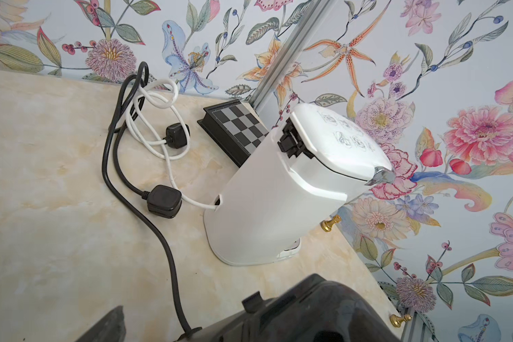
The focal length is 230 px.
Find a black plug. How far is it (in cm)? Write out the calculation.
Location: (163, 198)
Endpoints: (157, 214), (166, 186)
Apparent size = √((166 − 157)² + (214 − 186)²) = 29 px
True size ≈ 4.1 cm
Depth = focal length × true size ÷ apparent size = 230 × 4.1 ÷ 29 = 32.5 cm
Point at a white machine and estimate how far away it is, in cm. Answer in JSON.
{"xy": [317, 162], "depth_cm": 23.8}
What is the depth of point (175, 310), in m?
0.284
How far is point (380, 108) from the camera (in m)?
0.580
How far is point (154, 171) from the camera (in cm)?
39.3
